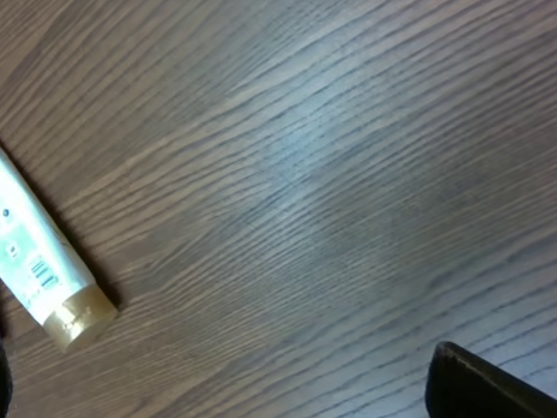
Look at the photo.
<question>What depth would a depth sensor at the camera report for the spot at <113, 30>? No need to be exact.</question>
<answer>~308 millimetres</answer>
<question>Where along the depth axis is the tube near <0, 222>, counting from the camera? No need to be exact.</question>
<answer>~314 millimetres</answer>
<question>depth of the spot at <100, 245>
No need to be exact.</question>
<answer>~335 millimetres</answer>
<question>Can you tell how far the spot at <508, 242> is from the camera? No need to be exact.</question>
<answer>~282 millimetres</answer>
